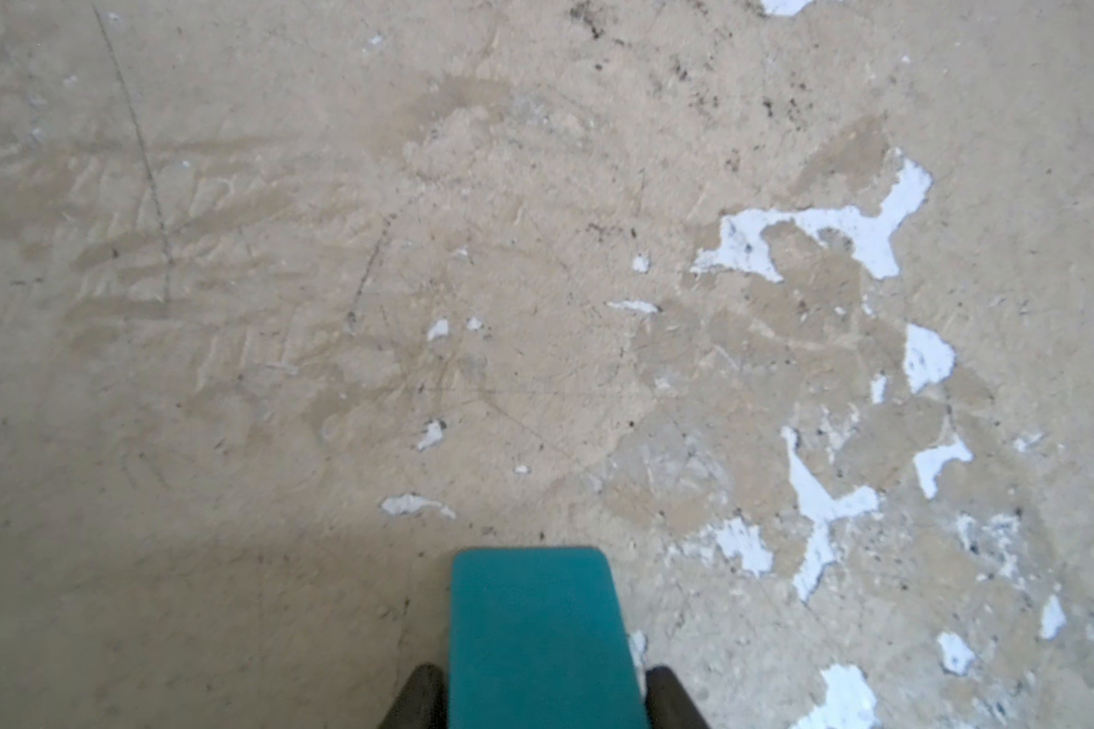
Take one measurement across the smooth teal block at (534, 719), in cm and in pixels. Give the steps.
True size: about 2.9 cm
Edge pixels: (448, 719), (646, 719)
Size in the image = 646 - 448 = 198 px
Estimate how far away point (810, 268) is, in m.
0.130
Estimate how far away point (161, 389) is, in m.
0.101
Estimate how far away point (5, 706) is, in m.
0.088
